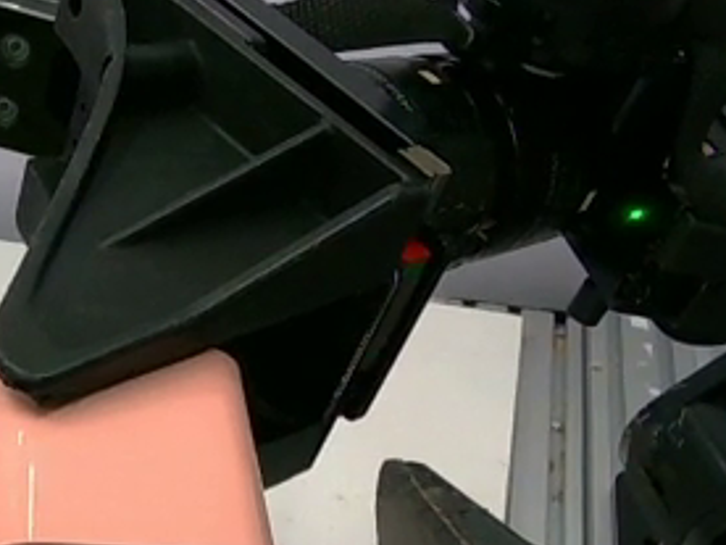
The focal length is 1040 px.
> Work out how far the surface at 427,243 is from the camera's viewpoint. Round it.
20 cm
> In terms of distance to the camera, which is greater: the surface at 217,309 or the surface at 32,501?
The surface at 217,309
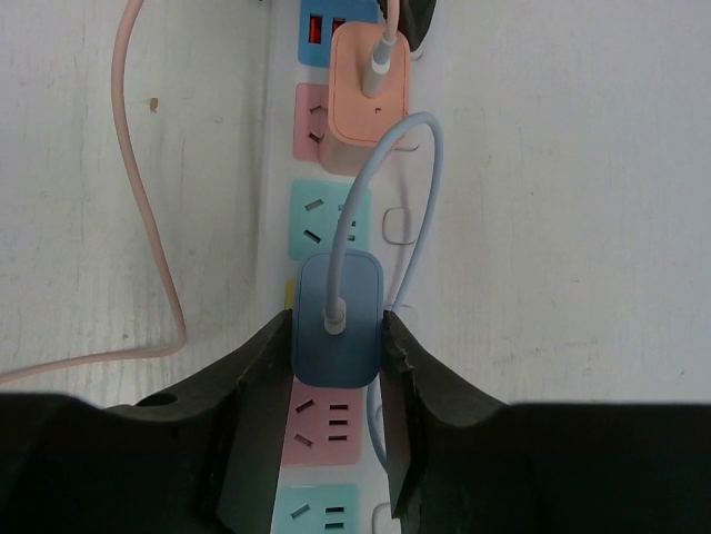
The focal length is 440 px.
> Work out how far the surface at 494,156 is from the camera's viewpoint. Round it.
23 cm
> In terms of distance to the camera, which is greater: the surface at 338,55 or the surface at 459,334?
The surface at 459,334
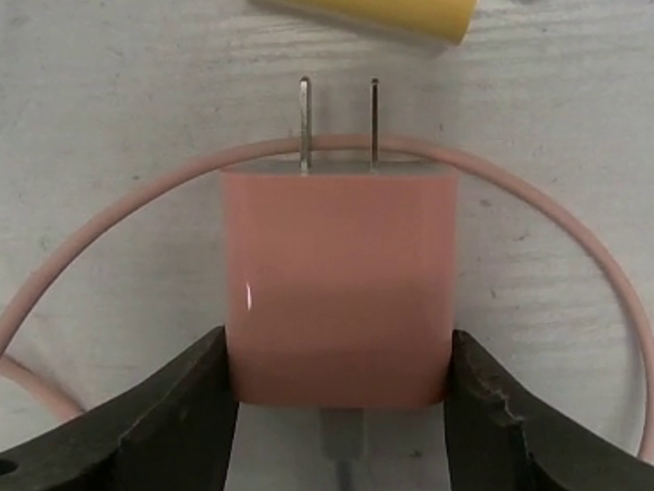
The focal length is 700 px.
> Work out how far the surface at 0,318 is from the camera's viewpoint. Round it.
15 cm
